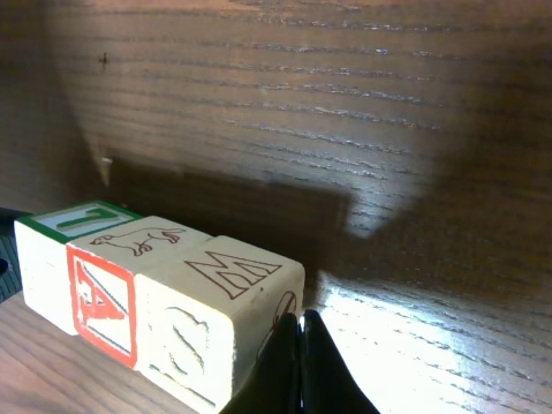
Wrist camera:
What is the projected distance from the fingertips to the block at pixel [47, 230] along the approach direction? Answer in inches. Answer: Only counting the approach direction, the block at pixel [47, 230] is forward of the fingertip plane by 1.0 inches.
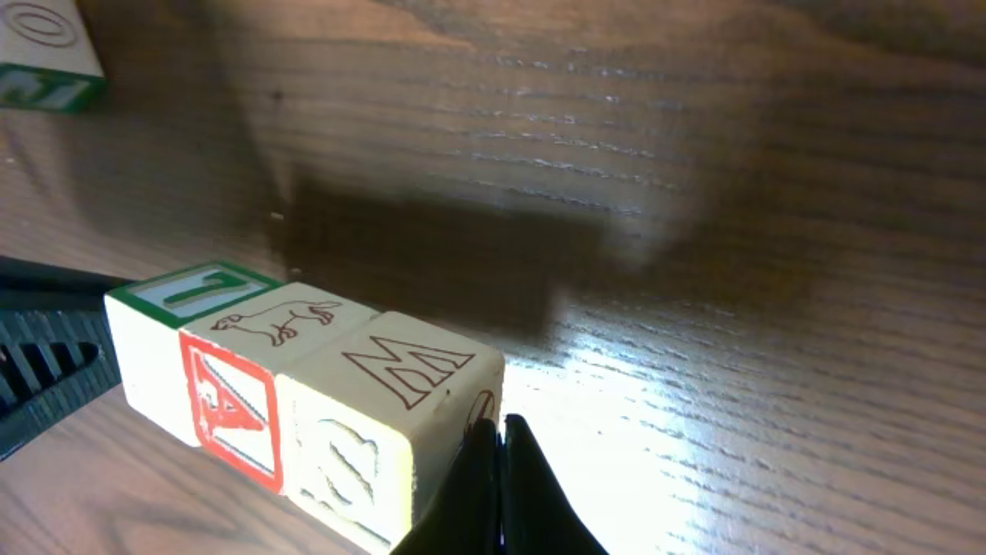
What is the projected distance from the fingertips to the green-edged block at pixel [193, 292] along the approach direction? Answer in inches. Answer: Only counting the approach direction, the green-edged block at pixel [193, 292] is forward of the fingertip plane by 1.2 inches.
